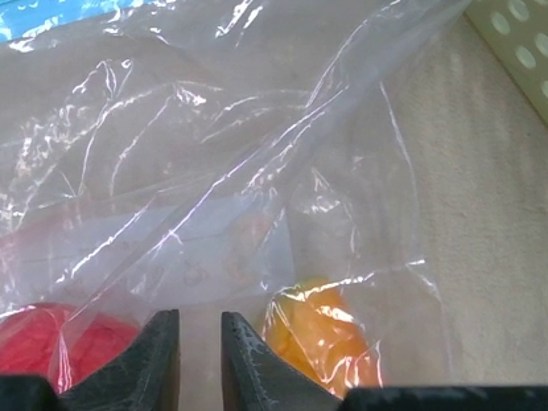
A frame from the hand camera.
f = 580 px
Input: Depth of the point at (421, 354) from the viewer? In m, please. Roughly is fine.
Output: 0.23 m
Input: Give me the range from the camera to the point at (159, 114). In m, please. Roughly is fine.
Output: 0.22 m
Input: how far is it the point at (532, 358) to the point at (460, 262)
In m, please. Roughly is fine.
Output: 0.04 m
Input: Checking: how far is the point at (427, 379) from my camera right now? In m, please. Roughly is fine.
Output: 0.23 m
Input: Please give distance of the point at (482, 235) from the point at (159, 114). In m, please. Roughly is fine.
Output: 0.13 m
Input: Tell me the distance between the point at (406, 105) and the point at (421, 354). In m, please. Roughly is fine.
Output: 0.10 m
